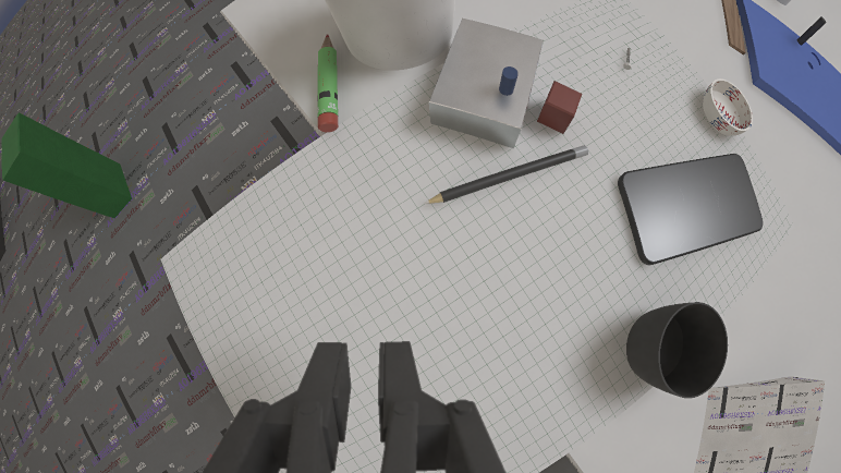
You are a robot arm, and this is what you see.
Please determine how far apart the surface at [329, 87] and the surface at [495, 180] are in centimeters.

15 centimeters

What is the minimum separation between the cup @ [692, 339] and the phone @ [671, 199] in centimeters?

3 centimeters

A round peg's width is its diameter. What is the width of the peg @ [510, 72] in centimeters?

1 centimeter

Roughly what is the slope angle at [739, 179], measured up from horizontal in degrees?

0°

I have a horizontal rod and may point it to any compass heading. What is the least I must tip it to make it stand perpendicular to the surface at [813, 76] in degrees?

90°

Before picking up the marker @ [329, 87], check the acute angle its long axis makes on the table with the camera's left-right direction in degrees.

84°

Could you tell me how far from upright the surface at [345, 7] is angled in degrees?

3°

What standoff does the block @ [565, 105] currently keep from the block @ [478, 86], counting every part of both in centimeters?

1 centimeter

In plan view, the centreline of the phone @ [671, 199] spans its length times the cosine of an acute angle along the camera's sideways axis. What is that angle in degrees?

12°

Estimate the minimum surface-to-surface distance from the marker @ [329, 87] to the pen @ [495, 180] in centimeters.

9 centimeters

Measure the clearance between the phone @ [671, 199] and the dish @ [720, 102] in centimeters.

2 centimeters

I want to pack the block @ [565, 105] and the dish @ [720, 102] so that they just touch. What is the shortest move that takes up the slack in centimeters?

14 centimeters

